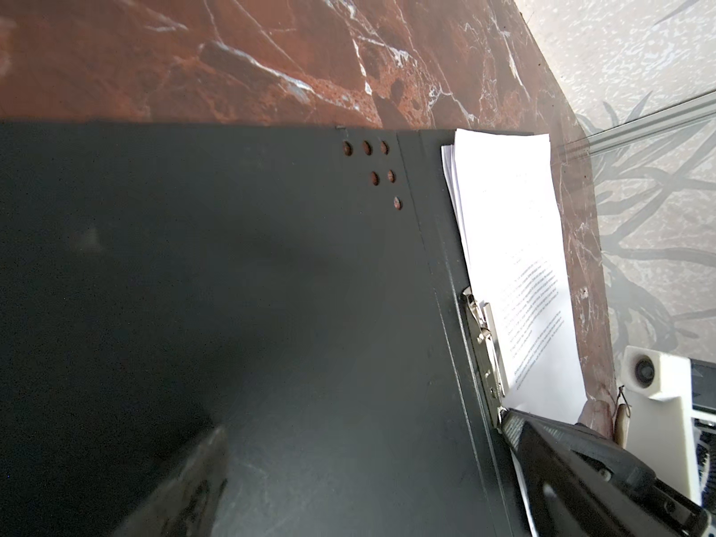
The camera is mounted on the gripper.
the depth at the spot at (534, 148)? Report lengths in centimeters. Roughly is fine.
approx. 35 centimeters
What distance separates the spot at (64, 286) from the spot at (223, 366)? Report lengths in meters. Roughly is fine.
approx. 0.05 meters
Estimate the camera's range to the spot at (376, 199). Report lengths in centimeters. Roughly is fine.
approx. 16 centimeters
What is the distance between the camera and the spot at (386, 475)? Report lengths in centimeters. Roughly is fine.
approx. 14 centimeters
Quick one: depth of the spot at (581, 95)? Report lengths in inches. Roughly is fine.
approx. 22 inches
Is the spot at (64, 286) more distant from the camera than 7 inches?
no
